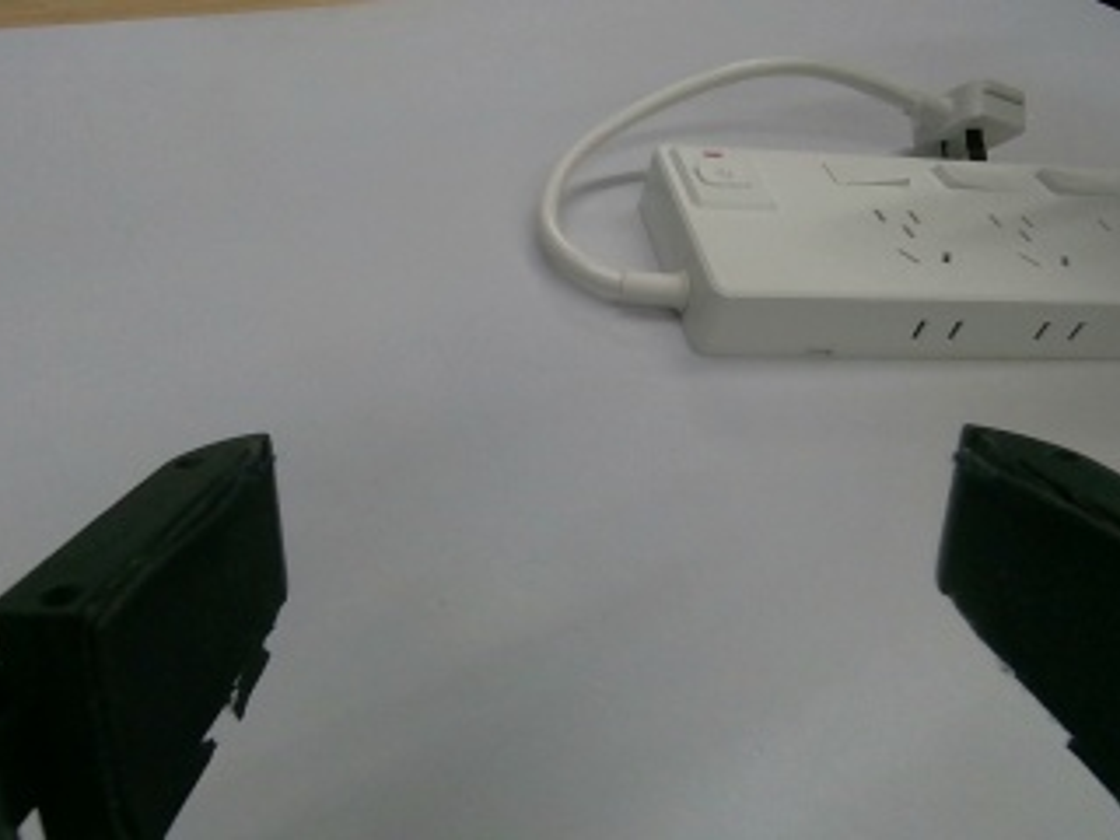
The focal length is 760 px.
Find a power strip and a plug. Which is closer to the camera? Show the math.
Power strip: at (848, 253), depth ≈ 23.4 cm
Plug: at (981, 120), depth ≈ 30.9 cm
Compare the depths: 23.4 < 30.9
Closer: power strip
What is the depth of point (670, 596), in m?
0.172
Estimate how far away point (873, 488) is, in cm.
20.2
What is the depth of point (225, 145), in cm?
28.1
